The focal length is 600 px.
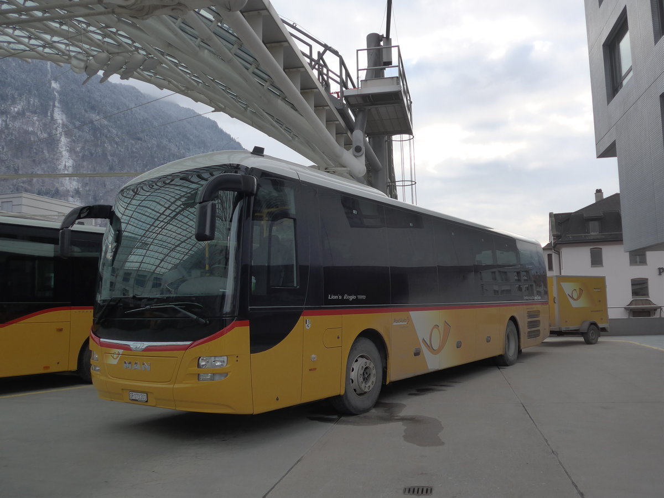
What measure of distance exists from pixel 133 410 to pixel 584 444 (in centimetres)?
595

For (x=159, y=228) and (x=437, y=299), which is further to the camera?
(x=437, y=299)

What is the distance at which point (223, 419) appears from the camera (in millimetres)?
8031

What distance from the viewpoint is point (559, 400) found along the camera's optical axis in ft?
30.1

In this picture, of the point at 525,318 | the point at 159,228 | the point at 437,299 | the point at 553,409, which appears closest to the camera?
the point at 159,228

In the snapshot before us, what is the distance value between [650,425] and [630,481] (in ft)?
8.28

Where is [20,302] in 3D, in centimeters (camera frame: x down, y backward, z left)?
(92, -1041, 537)

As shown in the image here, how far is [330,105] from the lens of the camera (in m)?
19.4

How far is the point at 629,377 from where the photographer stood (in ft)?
38.6

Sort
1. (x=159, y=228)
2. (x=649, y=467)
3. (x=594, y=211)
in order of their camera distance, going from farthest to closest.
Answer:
(x=594, y=211), (x=159, y=228), (x=649, y=467)

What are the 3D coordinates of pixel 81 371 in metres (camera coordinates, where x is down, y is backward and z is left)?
(2.33, -11.52, 4.78)

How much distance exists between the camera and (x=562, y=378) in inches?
469

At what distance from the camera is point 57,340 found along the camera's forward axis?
1089 centimetres

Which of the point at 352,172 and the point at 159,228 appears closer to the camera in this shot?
the point at 159,228

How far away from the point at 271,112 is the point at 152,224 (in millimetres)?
12398

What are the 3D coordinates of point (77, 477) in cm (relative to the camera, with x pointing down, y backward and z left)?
(200, -529, 223)

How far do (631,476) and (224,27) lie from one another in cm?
1527

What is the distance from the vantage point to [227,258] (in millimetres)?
6402

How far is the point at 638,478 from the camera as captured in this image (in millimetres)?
5090

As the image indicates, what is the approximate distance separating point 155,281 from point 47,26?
1745 cm

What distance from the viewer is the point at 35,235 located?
35.1 feet

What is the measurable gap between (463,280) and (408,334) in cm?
288

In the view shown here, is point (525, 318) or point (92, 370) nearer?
point (92, 370)
